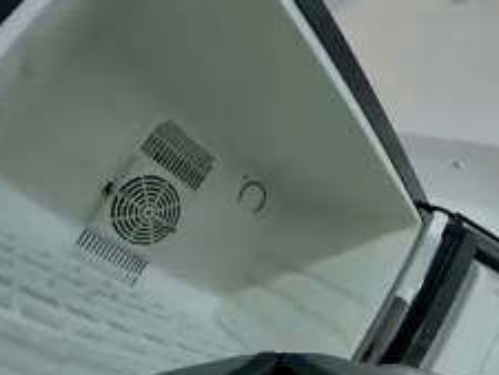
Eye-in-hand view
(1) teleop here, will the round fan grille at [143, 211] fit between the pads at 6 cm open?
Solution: No
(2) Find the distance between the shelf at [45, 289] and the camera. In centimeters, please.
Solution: 22.0
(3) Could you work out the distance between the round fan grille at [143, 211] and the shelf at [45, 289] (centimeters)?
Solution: 15.0
